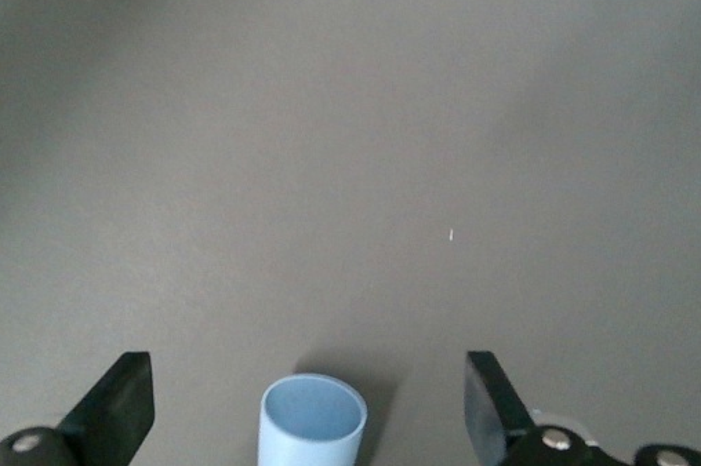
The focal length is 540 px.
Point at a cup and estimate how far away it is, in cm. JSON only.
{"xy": [312, 444], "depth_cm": 35.5}
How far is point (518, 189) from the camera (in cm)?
40.2
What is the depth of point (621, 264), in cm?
40.0
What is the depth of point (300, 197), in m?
0.422
